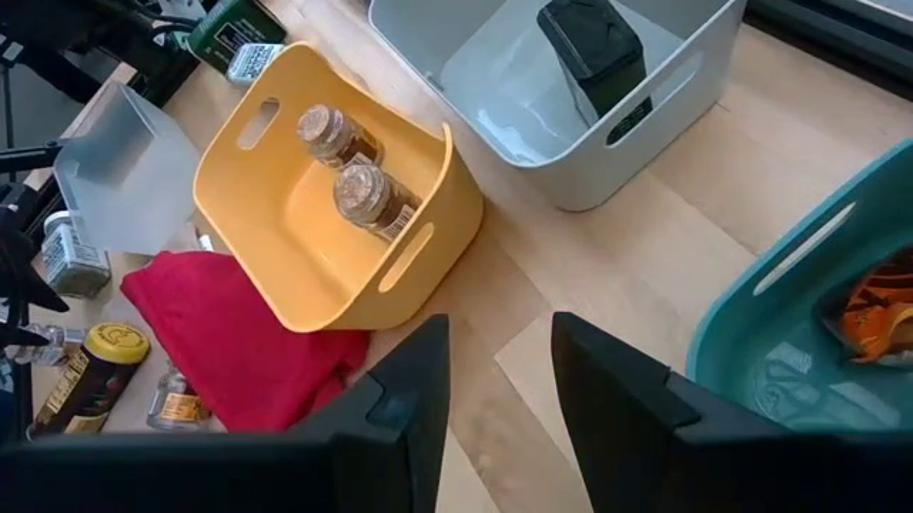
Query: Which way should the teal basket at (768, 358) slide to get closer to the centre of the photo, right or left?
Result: left
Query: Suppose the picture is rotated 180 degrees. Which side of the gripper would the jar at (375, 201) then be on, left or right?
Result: right
